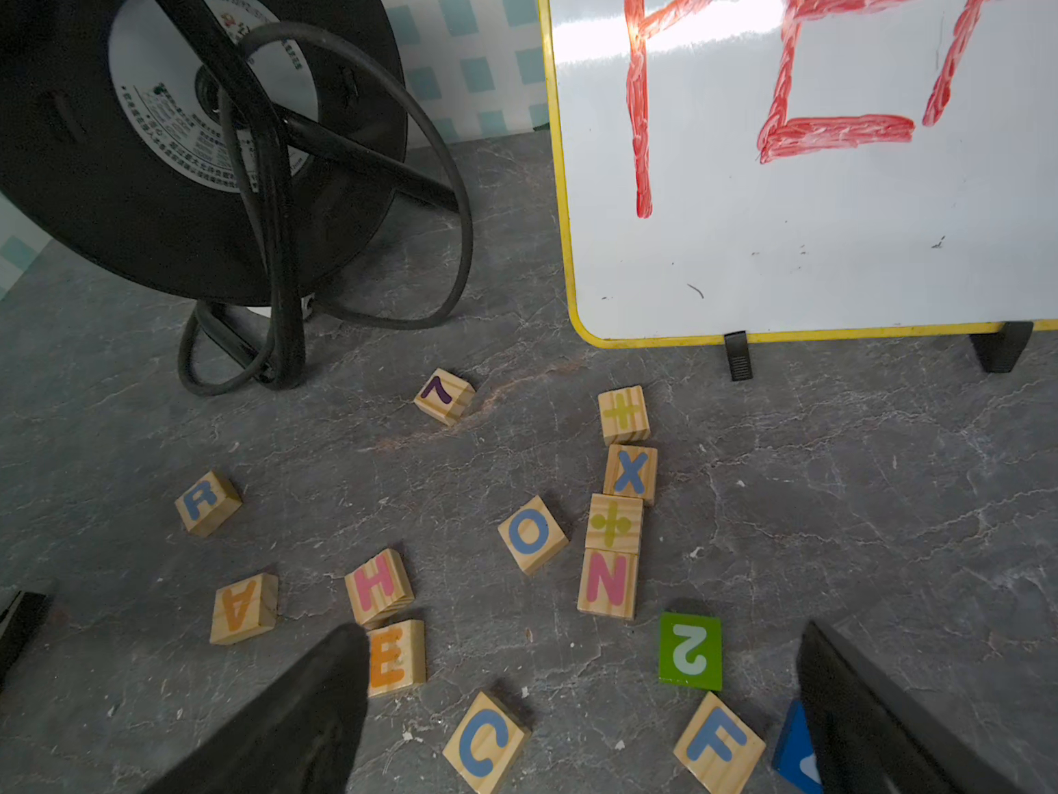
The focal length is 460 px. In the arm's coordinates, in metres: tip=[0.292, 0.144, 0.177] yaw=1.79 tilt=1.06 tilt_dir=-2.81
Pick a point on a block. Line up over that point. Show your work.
Block: pixel (488, 740)
Spot straight below the gripper: (645, 698)
Offset right in the picture ≈ -0.076 m
Offset up in the picture ≈ -0.018 m
Picture right, in the arm's axes = (cos(yaw), sin(yaw)) = (cos(1.79), sin(1.79)) = (-0.217, 0.976)
Picture up, in the arm's axes = (-sin(yaw), cos(yaw)) = (-0.976, -0.217)
Move = offset right * picture right + offset up * picture up = -0.076 * (-0.217, 0.976) + (-0.018) * (-0.976, -0.217) = (0.034, -0.070) m
New position = tip + move = (0.292, 0.144) + (0.034, -0.070) = (0.326, 0.074) m
Length of the move = sqrt(0.034^2 + (-0.070)^2) = 0.078 m
Lined up to begin with (within 0.02 m)? 0.078 >= 0.02, so no
